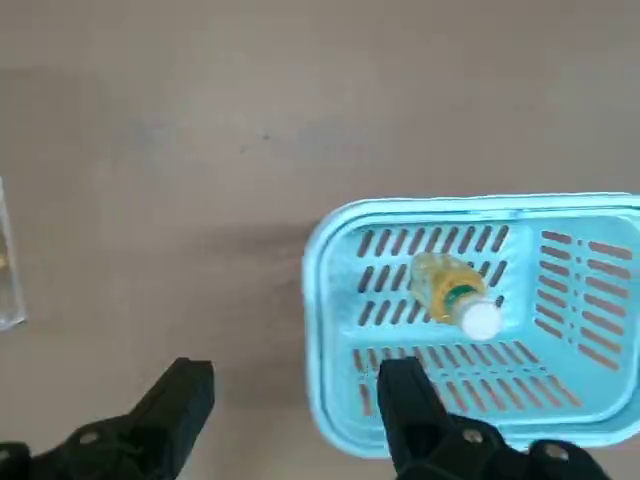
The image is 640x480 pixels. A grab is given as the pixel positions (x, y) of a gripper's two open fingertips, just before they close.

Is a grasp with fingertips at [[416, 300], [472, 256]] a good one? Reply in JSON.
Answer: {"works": false, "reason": "misses"}

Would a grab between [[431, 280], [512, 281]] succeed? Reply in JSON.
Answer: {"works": false, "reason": "slips"}

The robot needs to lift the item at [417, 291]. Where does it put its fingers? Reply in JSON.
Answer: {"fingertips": [[446, 330], [490, 283]]}

